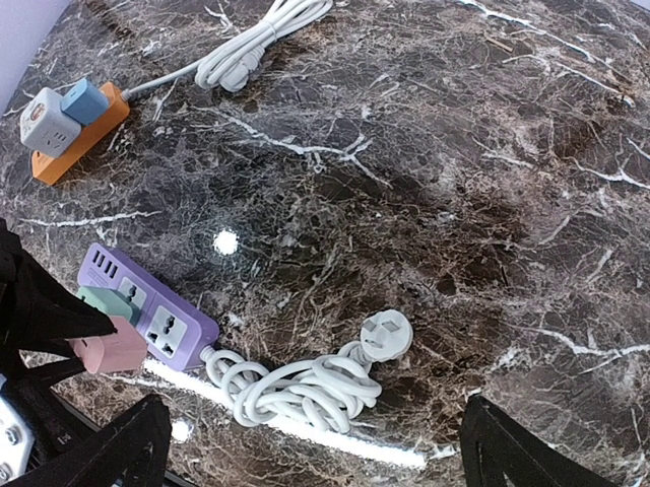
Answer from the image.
Depth of the strip from the viewer in inches?
~10.5 in

Could you estimate how far the green plug at <106, 301> is from the camera in inches?
~9.4 in

How wide is the white plug at <386, 333> where the fingers would close on it in inches?
~1.4 in

